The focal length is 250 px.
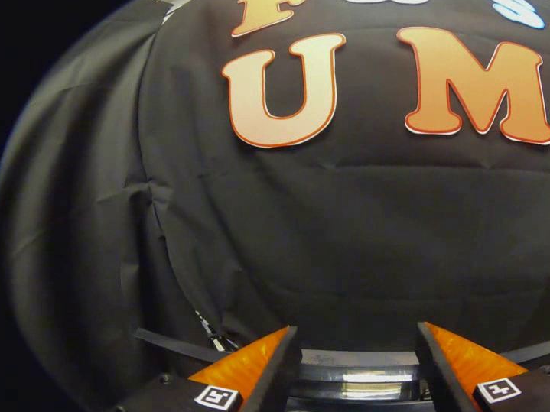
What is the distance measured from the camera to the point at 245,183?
65.0 centimetres

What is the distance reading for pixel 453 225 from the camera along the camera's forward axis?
43.9 cm

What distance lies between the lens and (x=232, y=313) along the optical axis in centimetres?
79.5

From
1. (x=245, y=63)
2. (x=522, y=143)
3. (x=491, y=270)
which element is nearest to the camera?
(x=522, y=143)

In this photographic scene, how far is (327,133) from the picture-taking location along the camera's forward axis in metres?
0.515

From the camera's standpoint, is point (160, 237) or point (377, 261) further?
point (160, 237)

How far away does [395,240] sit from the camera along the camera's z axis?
1.668ft

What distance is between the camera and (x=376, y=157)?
481mm

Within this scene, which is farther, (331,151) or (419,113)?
(331,151)

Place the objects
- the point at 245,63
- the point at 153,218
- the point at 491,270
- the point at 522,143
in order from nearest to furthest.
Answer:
the point at 522,143 < the point at 491,270 < the point at 245,63 < the point at 153,218

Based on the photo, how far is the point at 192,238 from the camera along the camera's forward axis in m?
0.742

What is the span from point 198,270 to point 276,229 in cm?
33.1

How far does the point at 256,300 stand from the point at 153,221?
1.453 ft

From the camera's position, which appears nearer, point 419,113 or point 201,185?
point 419,113

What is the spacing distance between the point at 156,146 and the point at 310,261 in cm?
63.0

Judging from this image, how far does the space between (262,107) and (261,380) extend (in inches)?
23.72

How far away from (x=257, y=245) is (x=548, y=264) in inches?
32.92

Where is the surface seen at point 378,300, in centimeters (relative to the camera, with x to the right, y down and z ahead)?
(26.2, 28.9, 56.8)

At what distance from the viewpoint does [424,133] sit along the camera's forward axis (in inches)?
16.48

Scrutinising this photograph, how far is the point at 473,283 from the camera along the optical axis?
440 millimetres

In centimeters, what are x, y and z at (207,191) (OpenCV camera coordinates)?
(-20.3, -5.1, 71.3)

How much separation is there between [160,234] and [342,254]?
21.81 inches

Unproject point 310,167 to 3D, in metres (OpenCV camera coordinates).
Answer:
(0.077, -0.102, 0.554)
